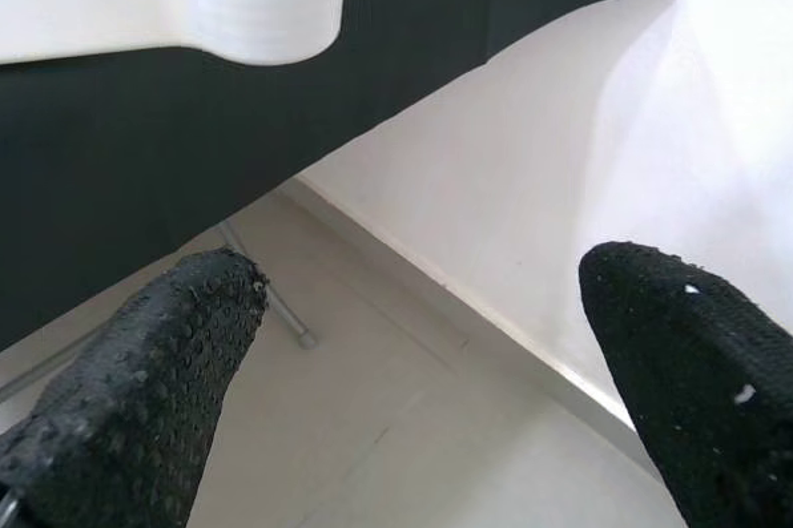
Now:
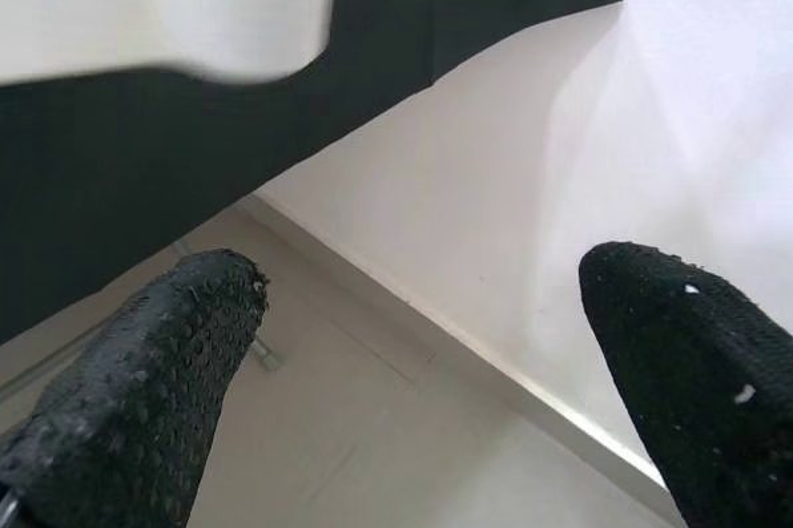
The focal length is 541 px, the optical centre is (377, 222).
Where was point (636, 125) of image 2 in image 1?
[689, 108]
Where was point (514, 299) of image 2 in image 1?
[553, 285]
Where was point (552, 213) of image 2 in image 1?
[597, 198]
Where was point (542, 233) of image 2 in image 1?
[585, 218]
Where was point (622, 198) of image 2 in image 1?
[670, 183]
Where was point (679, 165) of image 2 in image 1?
[732, 150]
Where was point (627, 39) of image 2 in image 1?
[683, 19]
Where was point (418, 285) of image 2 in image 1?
[455, 269]
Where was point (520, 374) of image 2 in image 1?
[557, 360]
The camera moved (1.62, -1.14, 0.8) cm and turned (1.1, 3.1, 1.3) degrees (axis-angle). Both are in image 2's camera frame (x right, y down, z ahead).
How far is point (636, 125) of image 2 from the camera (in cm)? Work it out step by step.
Match in image 1: (689, 108)
Lens distortion: small
With the camera's turn undone = (689, 108) rotated by (-1.1, -3.1, -1.3) degrees = (648, 115)
Disparity in x = 648 − 636 = 12 px
Pixels from centre = 648 − 377 = 271 px
Depth = (focal length × move right − pixels from centre × move ahead) / disparity = (541 × 1.62 − 271 × 0.8) / 12 = (876.42 − 216.8) / 12 = 659.62 / 12 = 55.0 cm
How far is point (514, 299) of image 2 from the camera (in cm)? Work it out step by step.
Match in image 1: (553, 285)
Lens distortion: small
With the camera's turn undone = (553, 285) rotated by (-1.1, -3.1, -1.3) degrees = (523, 291)
Disparity in x = 523 − 514 = 9 px, too small to triangulate
Depth by eye ≈ 80.4 cm
